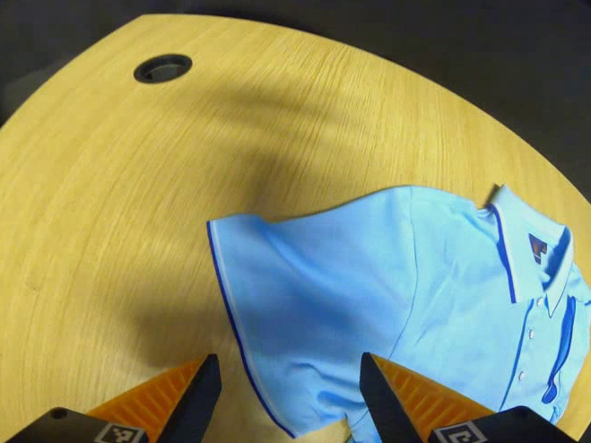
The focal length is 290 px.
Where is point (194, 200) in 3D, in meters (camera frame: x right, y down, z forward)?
(-0.067, -0.017, 0.182)

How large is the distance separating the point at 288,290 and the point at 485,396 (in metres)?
0.212

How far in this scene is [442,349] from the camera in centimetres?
17.1

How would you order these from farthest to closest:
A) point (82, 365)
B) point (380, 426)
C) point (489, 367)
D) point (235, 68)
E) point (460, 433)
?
1. point (235, 68)
2. point (489, 367)
3. point (82, 365)
4. point (380, 426)
5. point (460, 433)

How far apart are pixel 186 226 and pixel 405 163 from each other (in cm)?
18.3

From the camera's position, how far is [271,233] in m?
0.183

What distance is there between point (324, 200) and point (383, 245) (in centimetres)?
5.5

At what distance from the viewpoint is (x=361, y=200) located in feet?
0.670

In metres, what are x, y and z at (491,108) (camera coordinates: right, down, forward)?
(0.256, -0.178, 0.288)

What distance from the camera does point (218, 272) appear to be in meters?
0.168

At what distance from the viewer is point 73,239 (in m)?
0.155

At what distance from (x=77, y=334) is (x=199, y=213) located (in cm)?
12.7

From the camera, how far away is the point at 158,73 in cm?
21.7

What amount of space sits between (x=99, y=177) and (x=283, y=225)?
142 mm

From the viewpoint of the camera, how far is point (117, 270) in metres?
0.155

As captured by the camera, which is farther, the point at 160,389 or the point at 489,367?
the point at 489,367

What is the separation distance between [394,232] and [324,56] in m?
0.226

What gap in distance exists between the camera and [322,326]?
0.166 metres

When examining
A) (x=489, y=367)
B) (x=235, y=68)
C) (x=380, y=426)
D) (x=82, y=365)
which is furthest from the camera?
(x=235, y=68)

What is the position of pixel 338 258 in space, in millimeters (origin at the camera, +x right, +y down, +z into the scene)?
(28, 27, 185)

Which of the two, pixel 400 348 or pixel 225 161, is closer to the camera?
pixel 400 348

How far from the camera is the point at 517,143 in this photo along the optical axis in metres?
0.295

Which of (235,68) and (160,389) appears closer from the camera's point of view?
(160,389)
